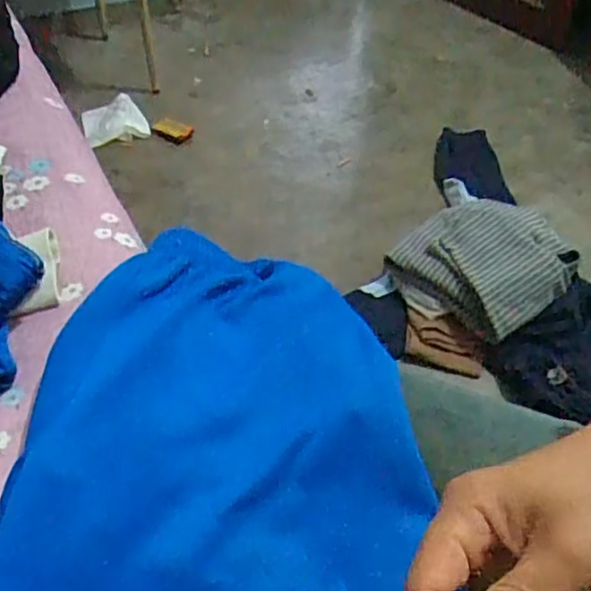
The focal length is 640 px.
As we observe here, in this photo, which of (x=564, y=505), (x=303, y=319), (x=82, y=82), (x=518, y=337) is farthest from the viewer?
(x=82, y=82)

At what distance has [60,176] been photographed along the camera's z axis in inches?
26.56

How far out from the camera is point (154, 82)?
6.643ft

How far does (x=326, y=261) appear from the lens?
5.038ft

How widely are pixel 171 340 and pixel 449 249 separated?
84.1 centimetres

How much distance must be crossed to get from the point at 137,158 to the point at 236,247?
13.33 inches

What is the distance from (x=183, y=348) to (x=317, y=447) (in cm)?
13.4

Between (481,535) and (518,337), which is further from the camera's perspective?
(518,337)

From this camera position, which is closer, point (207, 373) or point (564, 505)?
point (564, 505)

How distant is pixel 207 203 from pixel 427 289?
579mm

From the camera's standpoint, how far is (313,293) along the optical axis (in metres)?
0.572

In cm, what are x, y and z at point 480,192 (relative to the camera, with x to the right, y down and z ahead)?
(45.0, -25.2, 156.4)

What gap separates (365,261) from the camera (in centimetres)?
155.4

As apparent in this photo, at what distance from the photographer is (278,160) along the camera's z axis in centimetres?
170.8

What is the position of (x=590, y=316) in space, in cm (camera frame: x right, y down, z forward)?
(54.1, 3.9, 118.1)

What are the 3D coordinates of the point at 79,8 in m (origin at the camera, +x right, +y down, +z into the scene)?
(-0.580, -0.770, 1.718)

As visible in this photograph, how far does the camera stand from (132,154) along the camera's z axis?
1593mm

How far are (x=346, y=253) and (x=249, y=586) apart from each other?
1.213m

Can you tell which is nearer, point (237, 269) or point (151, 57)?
point (237, 269)

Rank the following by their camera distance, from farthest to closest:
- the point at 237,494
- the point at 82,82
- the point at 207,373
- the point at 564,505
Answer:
the point at 82,82
the point at 207,373
the point at 237,494
the point at 564,505

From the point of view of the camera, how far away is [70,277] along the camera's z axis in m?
0.572

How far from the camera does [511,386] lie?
113.1 cm

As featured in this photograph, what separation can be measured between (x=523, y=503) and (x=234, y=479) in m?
0.220
